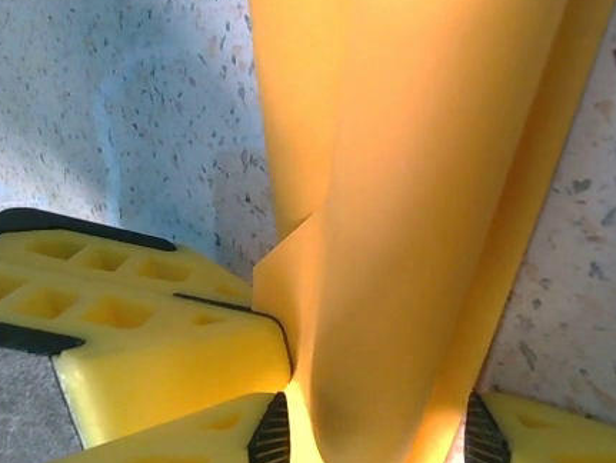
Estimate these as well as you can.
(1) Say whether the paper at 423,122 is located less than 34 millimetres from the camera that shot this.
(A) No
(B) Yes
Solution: A
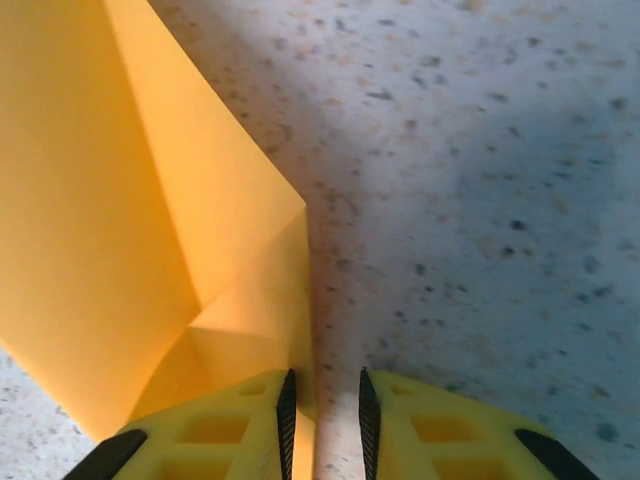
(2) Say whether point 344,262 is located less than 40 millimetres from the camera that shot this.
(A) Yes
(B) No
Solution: B
